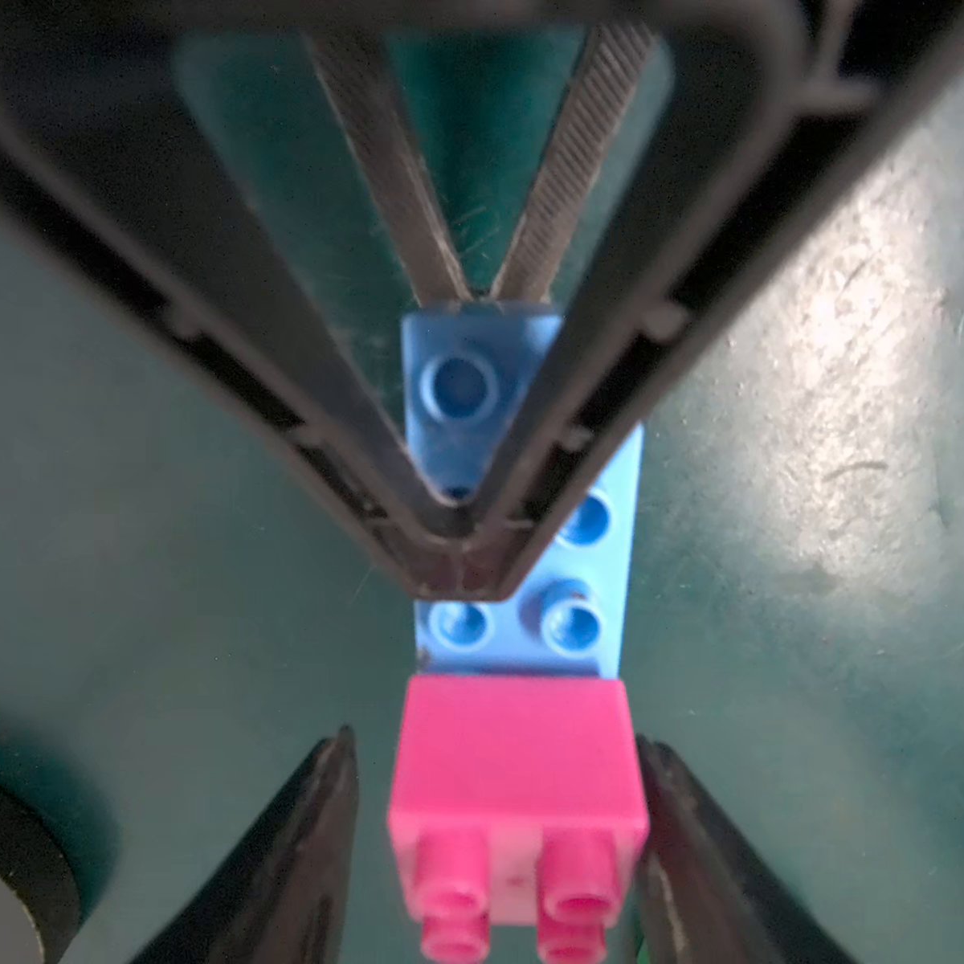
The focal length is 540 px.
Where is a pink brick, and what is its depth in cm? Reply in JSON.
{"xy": [518, 821], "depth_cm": 6.5}
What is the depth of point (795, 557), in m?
0.159
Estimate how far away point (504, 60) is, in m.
0.123
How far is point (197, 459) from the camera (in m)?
0.155
